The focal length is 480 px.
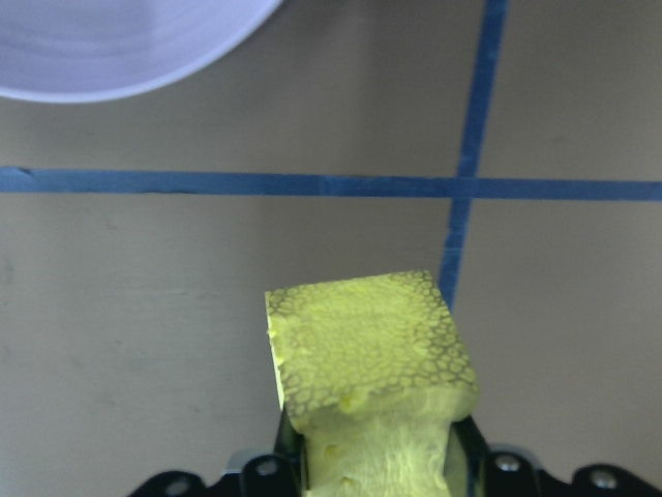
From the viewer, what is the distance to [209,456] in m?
0.264

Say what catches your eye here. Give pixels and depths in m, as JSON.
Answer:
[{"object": "yellow block", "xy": [362, 352], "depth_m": 0.139}]

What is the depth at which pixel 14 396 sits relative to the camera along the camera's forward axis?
0.773ft

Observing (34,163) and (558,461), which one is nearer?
(34,163)

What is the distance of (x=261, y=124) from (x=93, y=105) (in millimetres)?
66

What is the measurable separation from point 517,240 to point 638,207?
0.063m

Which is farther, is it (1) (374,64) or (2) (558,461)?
(2) (558,461)

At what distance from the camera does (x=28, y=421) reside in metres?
0.242

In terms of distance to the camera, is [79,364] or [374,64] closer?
[374,64]

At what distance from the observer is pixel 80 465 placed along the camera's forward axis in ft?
0.839

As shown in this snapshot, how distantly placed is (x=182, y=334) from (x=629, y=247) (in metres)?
0.229

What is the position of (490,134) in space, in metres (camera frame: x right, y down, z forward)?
(0.069, -0.050, 0.213)

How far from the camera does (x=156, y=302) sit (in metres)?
0.226

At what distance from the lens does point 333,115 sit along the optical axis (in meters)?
0.202

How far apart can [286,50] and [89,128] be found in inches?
3.37

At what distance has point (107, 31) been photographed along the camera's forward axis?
0.573 ft

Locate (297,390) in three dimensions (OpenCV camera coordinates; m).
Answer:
(-0.011, 0.039, 0.128)

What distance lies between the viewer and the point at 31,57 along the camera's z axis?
6.66 inches
